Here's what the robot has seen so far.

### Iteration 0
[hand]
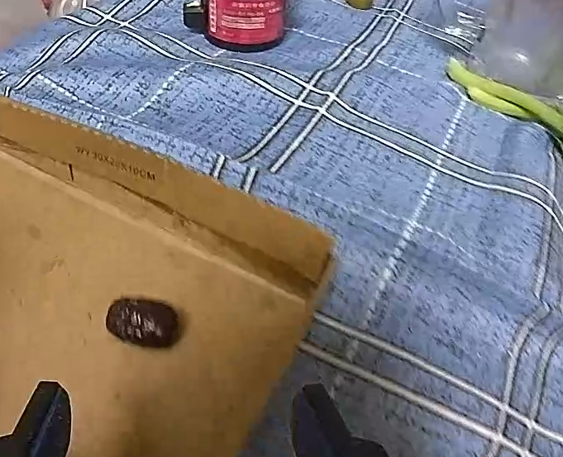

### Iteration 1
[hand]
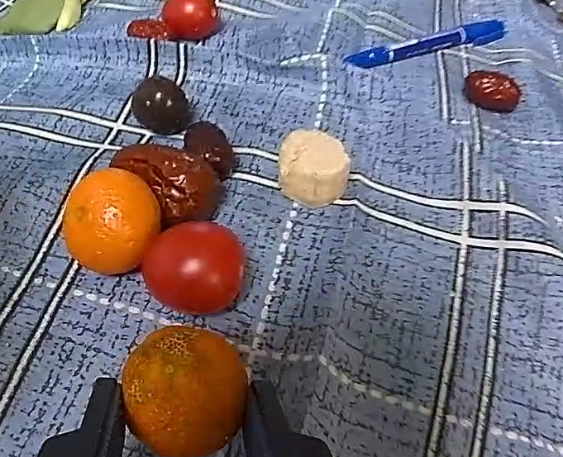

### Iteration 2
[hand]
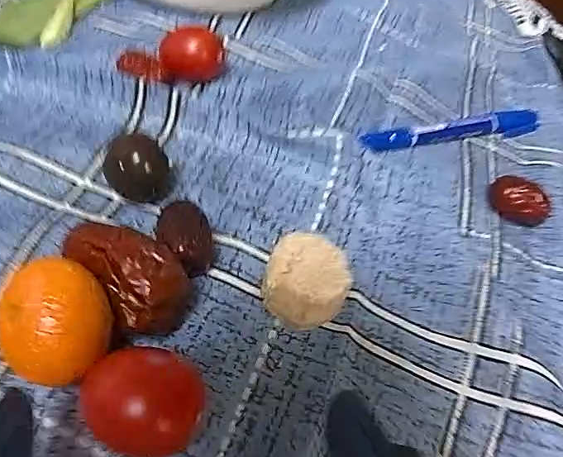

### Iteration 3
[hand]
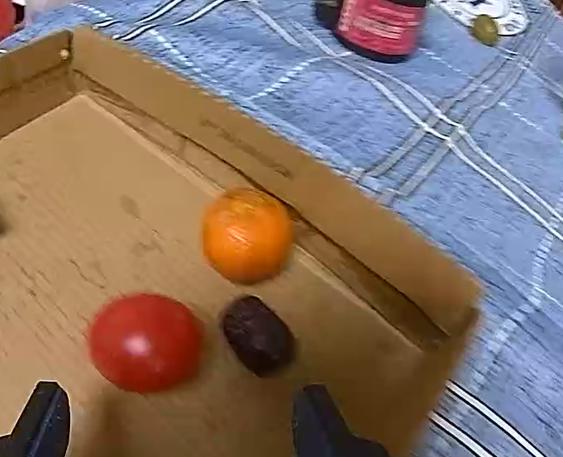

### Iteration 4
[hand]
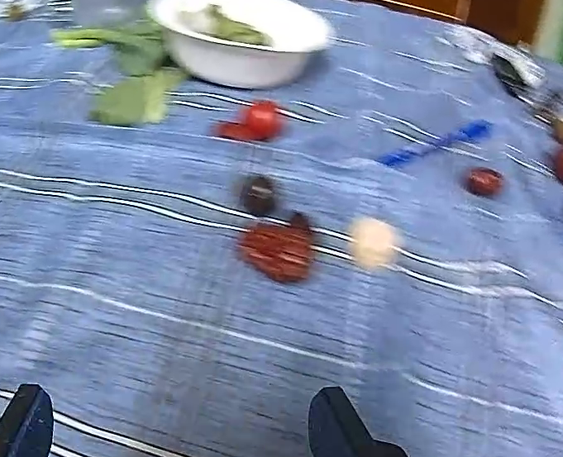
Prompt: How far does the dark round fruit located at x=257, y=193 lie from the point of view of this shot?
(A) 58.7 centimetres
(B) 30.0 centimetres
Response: B

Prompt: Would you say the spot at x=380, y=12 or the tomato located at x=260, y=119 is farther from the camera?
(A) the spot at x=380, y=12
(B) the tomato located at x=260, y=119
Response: A

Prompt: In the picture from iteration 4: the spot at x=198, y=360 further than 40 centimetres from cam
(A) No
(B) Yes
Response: A

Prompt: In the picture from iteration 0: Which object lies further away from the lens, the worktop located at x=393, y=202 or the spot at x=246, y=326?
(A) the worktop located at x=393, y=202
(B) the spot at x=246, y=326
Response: A

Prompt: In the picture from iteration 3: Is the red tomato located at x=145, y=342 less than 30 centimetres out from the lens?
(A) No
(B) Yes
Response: B

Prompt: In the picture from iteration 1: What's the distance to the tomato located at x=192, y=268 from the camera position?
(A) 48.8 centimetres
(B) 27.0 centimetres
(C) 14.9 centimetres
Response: C

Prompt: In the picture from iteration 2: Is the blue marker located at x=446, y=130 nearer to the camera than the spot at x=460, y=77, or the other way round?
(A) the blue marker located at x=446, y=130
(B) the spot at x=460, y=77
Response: A

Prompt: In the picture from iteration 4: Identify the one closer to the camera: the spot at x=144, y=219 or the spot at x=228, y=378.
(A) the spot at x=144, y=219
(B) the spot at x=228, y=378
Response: B

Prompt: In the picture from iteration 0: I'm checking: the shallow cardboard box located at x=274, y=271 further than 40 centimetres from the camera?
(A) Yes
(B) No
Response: B

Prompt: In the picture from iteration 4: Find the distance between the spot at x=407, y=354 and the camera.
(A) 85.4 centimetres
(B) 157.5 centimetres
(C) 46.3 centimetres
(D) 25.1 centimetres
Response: D

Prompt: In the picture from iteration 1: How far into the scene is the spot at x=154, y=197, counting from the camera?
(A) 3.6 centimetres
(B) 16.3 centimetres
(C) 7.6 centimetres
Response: B

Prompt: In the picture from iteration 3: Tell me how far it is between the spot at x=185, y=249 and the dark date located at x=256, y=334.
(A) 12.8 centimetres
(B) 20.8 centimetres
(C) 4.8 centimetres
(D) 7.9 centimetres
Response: C

